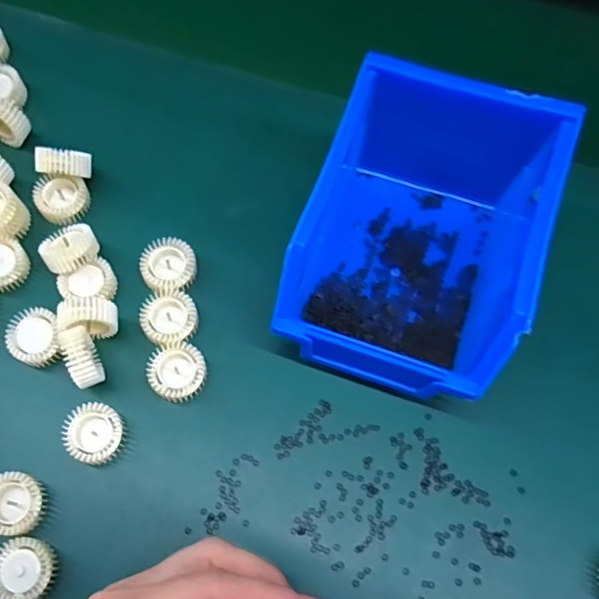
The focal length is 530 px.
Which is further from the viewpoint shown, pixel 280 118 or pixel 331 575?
pixel 280 118

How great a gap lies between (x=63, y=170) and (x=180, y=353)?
13.7cm

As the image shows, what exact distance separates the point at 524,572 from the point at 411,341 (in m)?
0.128

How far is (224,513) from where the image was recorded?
0.256m

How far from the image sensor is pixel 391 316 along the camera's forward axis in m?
0.306

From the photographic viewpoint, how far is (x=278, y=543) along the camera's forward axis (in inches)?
9.96

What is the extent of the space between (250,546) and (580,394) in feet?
0.635

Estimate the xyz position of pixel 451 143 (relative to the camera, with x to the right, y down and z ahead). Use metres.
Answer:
(0.078, -0.080, 0.317)

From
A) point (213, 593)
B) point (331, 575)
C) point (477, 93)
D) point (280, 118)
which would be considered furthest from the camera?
point (280, 118)

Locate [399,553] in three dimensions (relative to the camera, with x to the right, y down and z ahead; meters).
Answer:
(0.050, 0.127, 0.255)

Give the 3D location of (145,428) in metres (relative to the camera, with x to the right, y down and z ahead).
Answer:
(-0.085, 0.071, 0.275)

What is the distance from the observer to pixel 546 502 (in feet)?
0.902

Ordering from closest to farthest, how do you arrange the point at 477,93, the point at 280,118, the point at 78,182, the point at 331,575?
the point at 331,575 → the point at 477,93 → the point at 78,182 → the point at 280,118

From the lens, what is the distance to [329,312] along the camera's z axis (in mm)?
301

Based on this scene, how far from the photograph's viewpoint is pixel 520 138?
301 mm

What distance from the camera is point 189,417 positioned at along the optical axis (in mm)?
278

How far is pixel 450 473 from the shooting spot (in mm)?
276

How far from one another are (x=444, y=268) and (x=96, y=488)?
0.229 meters

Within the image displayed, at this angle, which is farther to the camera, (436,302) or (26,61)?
(26,61)

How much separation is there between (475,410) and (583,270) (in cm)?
10.6

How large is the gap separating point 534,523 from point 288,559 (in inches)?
4.92

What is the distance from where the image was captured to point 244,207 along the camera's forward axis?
341 mm

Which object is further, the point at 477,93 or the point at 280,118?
the point at 280,118
